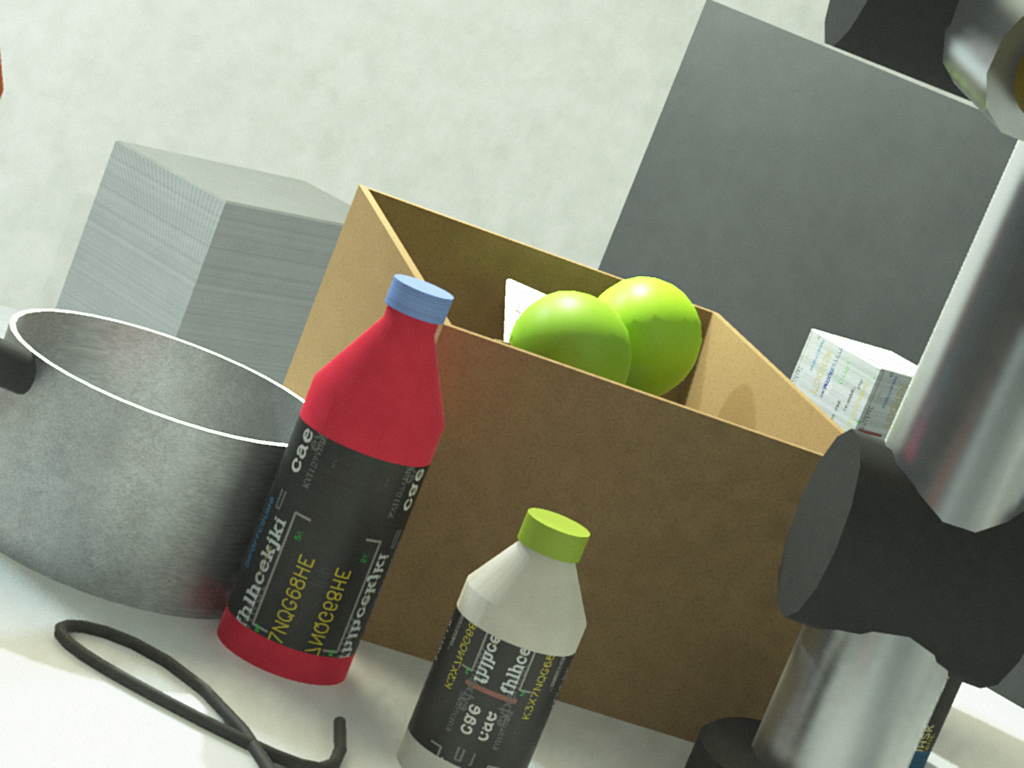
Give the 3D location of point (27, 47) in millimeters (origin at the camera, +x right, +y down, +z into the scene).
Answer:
(-886, -615, 4452)

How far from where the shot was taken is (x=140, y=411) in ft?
3.75

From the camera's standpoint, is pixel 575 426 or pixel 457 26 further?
pixel 457 26

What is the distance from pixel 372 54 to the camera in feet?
15.65

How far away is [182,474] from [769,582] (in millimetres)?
325

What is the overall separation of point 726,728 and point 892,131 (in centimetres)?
65.1

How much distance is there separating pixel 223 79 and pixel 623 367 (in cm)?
330.8

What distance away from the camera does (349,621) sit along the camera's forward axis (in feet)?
3.80

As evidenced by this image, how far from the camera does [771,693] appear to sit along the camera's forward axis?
1.30 metres

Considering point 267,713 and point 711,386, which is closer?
point 267,713

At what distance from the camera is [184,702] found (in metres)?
1.08

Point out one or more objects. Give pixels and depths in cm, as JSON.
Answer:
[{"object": "pot", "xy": [132, 466], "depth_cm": 114.8}]

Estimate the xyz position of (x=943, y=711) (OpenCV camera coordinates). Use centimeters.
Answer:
(24.7, 18.8, 139.5)

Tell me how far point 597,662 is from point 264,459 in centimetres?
22.5

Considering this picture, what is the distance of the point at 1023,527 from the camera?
1.16 m

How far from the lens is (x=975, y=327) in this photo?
44.71 inches

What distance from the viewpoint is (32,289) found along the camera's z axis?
181.96 inches

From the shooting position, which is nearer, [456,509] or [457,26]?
[456,509]
